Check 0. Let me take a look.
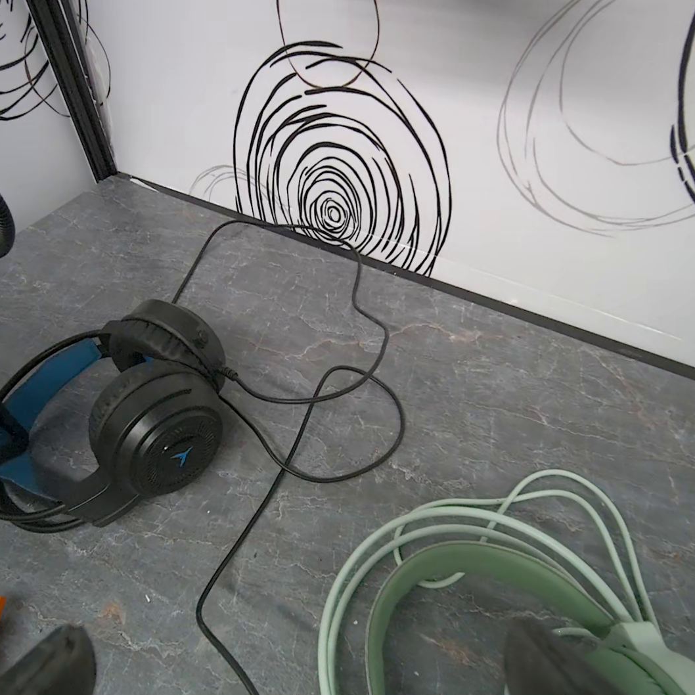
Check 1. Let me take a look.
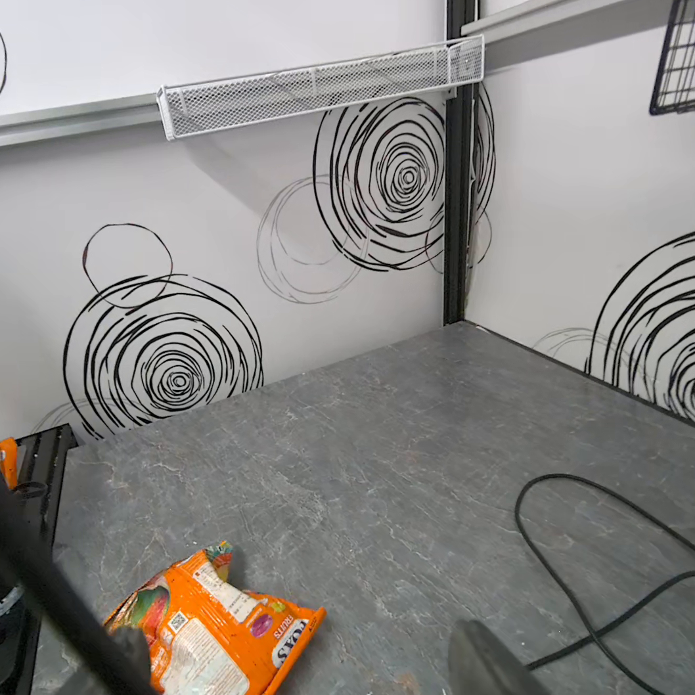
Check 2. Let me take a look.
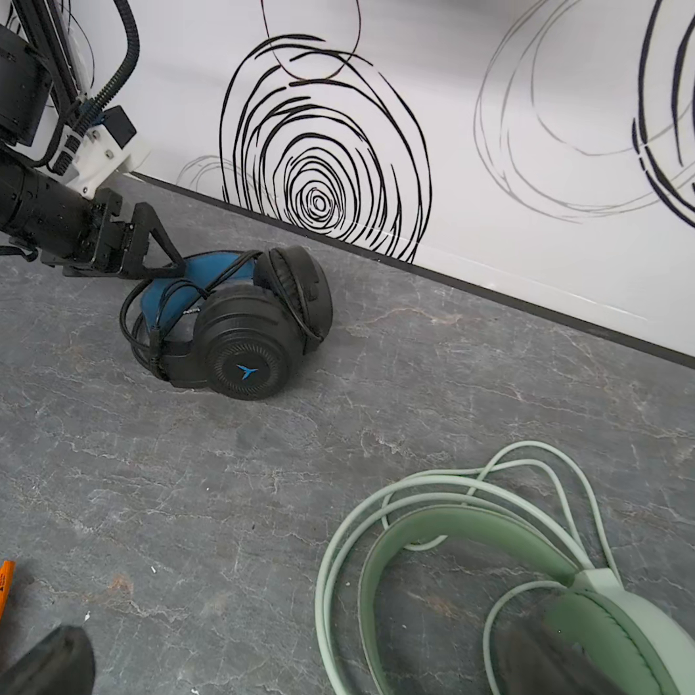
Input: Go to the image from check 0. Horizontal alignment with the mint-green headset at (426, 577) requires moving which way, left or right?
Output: Right
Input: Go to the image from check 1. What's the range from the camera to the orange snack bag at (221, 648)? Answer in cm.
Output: ~31.6 cm
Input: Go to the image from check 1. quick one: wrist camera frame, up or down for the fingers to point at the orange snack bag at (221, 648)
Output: Down
